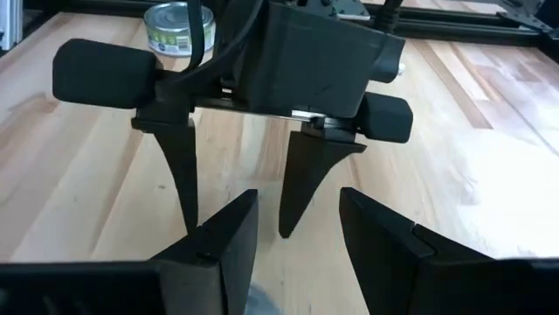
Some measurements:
Is the spot at <249, 87> further back in the scene than the spot at <410, 232>? Answer: yes
Identify the one closer to the camera: the spot at <88, 35> or the spot at <420, 124>. Tell me briefly. Answer: The spot at <420, 124>.
Range to the spot at <404, 249>? Answer in a sentence. Answer: It's 6.3 centimeters away.
how far away is the spot at <220, 199> from the camera in this shot
Tell me briefly. Answer: Approximately 21.4 centimeters.
Could you estimate how far the spot at <195, 206> is from the camera? Tell me briefly. Answer: Estimated at 16.2 centimeters.
How far is the spot at <220, 199> away from the spot at <195, 206>? Tell me briefly. Answer: Looks like 5.3 centimeters.
Distance, the spot at <420, 124> to the spot at <88, 35>? Tell me briefly. Answer: Straight line: 41.7 centimeters.
How much is the distance from the spot at <404, 249> to the spot at <410, 232>? Tell me briefly. Answer: Somewhere around 0.8 centimeters.
